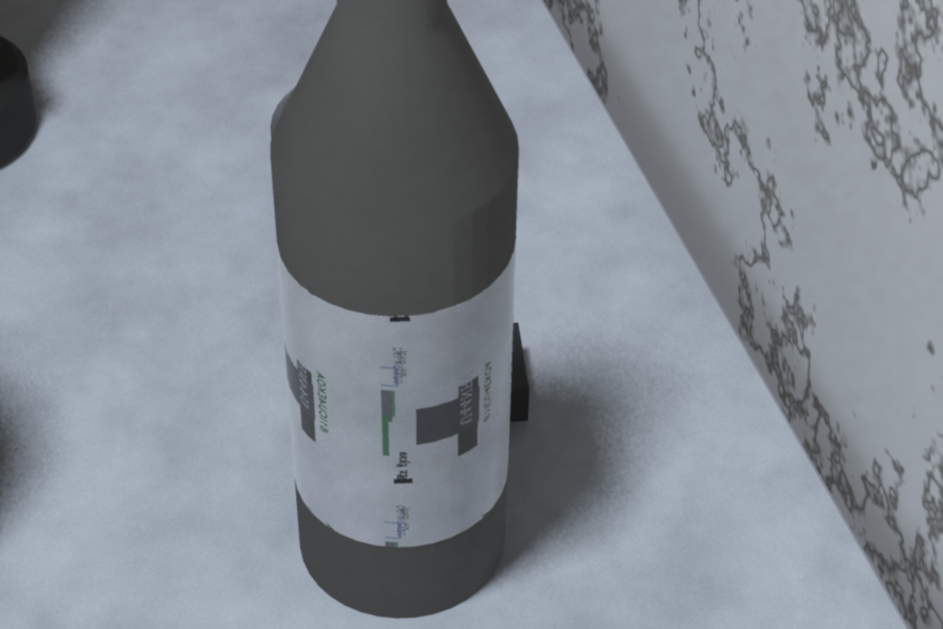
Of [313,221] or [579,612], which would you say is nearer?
[313,221]

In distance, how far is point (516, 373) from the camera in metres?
0.777

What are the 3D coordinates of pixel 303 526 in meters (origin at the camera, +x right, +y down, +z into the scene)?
(-0.060, 0.076, 0.717)

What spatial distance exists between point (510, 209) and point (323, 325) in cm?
6.8

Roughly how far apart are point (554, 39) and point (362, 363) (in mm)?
375

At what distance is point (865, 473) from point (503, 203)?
0.233 meters

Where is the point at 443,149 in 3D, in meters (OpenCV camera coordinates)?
(-0.008, -0.048, 0.583)

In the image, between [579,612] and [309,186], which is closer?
[309,186]

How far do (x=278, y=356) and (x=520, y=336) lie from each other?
9.9 centimetres

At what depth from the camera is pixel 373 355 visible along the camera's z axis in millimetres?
625

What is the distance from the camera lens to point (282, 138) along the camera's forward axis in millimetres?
603

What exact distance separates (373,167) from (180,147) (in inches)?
13.40

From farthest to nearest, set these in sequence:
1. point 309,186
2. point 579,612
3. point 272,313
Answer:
point 272,313 > point 579,612 > point 309,186

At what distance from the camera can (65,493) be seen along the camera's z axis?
0.757 meters

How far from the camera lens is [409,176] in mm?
582

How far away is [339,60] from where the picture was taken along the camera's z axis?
57.6cm

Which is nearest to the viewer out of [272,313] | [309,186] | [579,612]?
[309,186]

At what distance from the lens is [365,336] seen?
62.0 cm

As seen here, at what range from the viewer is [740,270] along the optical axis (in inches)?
33.50

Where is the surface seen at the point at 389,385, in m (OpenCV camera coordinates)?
(-0.026, 0.022, 0.633)

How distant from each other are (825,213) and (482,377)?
17.6 cm

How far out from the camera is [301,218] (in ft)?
1.968

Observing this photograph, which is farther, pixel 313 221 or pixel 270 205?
pixel 270 205
